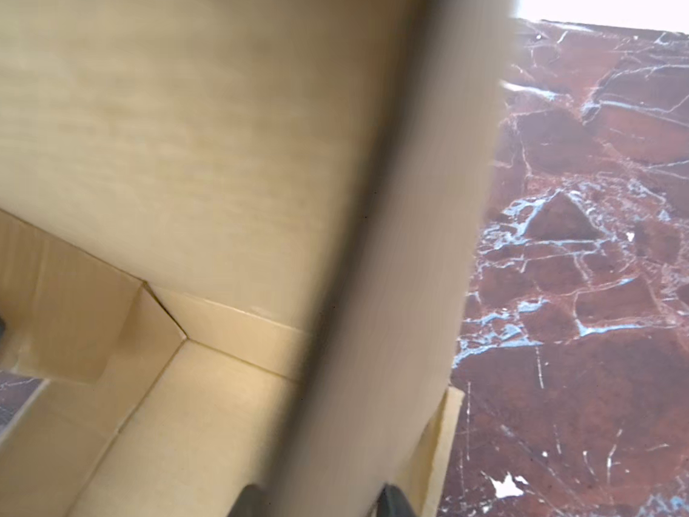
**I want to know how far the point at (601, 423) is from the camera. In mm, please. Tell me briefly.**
The point at (601, 423) is at a depth of 202 millimeters.

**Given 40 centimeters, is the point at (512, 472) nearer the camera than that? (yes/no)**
yes

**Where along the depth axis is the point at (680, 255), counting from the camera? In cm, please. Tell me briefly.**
Along the camera's viewing axis, the point at (680, 255) is 25.6 centimeters out.

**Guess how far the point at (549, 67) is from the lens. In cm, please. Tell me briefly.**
The range from the camera to the point at (549, 67) is 36.8 centimeters.

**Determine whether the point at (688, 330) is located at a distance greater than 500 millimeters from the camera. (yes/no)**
no

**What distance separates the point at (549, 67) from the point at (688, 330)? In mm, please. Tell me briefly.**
The distance separating the point at (549, 67) and the point at (688, 330) is roughly 233 millimeters.

